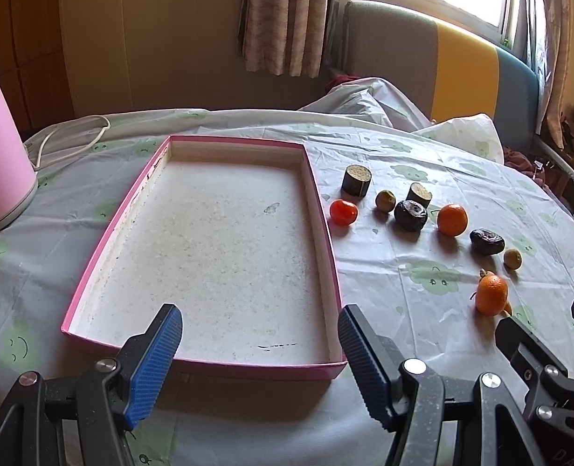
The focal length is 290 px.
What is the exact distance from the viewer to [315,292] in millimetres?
232

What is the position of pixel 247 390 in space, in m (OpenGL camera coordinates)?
(-0.024, -0.103, -0.165)

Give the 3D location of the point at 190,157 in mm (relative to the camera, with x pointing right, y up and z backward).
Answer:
(-129, 103, -364)

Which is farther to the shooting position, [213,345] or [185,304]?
[185,304]

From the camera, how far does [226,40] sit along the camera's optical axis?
106.2cm

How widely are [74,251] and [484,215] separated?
54.0cm

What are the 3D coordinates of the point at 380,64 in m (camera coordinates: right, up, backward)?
(0.378, 0.649, -0.937)

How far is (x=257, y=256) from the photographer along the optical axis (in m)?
0.253

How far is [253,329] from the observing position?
0.199 m

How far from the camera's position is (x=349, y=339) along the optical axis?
101mm

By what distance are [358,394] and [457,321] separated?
12.5cm

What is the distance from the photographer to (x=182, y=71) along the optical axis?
45.54 inches

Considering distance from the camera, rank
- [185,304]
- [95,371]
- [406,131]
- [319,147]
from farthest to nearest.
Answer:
[406,131], [319,147], [185,304], [95,371]

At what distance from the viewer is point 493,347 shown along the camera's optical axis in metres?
0.203

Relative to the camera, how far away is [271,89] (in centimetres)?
121.6

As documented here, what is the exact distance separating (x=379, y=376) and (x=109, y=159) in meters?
0.426

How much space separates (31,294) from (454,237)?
0.466m

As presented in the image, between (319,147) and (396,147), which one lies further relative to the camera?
(396,147)

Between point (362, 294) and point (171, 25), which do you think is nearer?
point (362, 294)

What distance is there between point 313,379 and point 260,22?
3.825ft

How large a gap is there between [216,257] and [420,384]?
0.205 metres

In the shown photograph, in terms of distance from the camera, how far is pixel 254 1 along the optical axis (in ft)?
2.721

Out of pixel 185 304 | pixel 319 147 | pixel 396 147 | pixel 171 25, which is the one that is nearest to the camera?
pixel 185 304
